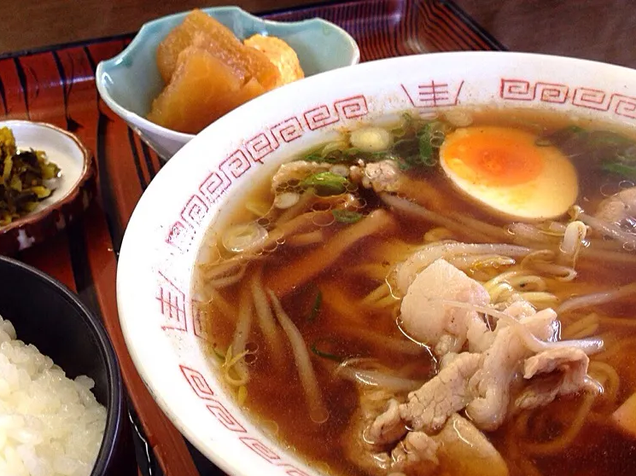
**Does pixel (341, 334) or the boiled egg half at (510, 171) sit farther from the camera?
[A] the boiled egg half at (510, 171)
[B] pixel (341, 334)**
A

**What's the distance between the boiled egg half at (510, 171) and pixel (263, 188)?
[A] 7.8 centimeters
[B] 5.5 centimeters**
A

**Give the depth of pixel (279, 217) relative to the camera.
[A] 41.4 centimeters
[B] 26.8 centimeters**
B

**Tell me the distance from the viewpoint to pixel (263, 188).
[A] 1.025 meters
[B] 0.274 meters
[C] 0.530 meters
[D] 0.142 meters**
B

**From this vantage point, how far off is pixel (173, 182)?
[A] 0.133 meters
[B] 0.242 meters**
B

